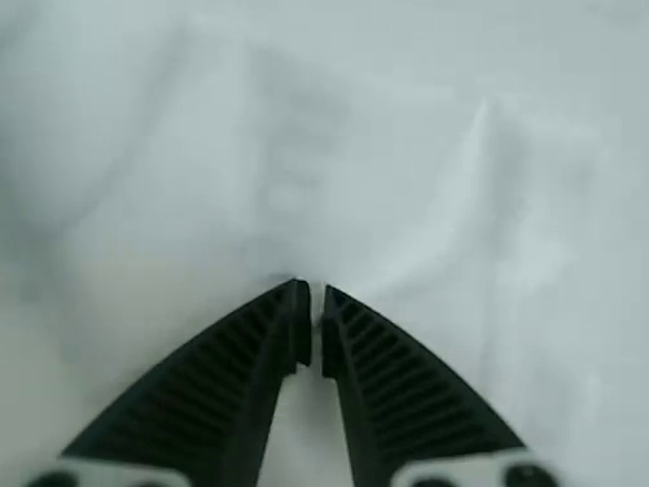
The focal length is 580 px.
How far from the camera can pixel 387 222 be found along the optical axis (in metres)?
0.136

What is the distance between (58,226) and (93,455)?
0.059 metres

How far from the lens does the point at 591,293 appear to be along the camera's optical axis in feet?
0.474

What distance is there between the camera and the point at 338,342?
0.114 meters

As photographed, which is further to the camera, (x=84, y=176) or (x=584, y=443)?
(x=584, y=443)

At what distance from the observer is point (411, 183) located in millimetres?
136

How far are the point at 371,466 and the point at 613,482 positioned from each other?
0.338 feet

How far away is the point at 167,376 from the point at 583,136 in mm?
113

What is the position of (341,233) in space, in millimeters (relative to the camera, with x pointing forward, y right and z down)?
(135, 4, -2)

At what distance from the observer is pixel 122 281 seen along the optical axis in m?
0.129

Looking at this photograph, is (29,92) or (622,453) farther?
(622,453)

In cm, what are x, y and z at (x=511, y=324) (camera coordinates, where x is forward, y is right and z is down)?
(14.4, 4.6, 2.0)

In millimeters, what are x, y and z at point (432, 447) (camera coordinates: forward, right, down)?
(88, 16, 30)

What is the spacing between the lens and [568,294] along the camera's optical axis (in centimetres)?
14.8

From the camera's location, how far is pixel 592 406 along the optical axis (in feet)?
0.498

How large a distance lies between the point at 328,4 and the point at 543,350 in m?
0.100

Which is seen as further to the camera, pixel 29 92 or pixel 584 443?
pixel 584 443

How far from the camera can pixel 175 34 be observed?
12.6cm

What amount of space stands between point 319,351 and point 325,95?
58 millimetres

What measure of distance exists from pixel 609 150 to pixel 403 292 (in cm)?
6.4

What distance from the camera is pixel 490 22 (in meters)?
0.140
